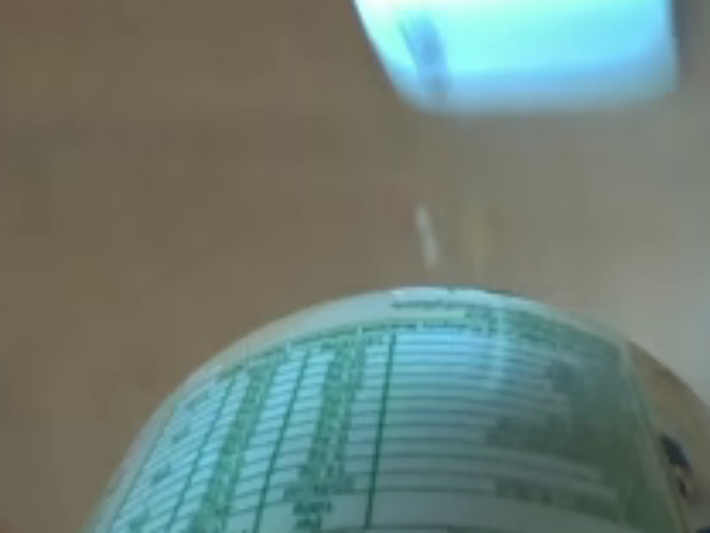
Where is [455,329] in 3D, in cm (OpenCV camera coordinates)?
(0.9, 0.6, 9.7)

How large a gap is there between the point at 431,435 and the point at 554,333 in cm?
2.0

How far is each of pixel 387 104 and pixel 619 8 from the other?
0.320ft

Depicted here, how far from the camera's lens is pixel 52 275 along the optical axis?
41.0 cm

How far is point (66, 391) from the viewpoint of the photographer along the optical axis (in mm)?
395

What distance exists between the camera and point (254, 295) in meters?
0.379

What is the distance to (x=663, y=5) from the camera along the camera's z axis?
1.013ft

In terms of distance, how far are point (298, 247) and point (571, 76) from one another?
10.6 centimetres

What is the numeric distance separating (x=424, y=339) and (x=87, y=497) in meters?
0.311

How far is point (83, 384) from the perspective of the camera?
1.291 feet

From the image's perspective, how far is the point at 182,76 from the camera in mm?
413

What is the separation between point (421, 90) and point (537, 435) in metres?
0.288

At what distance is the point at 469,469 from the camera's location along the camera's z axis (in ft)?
0.257

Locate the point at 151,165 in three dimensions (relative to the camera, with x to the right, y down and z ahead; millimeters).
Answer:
(-71, -35, 407)

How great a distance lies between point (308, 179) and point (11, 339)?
0.125 meters

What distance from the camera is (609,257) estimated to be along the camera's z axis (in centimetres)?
33.9

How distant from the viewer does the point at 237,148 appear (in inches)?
15.60

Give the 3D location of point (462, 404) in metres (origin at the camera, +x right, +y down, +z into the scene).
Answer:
(0.009, 0.011, 0.086)
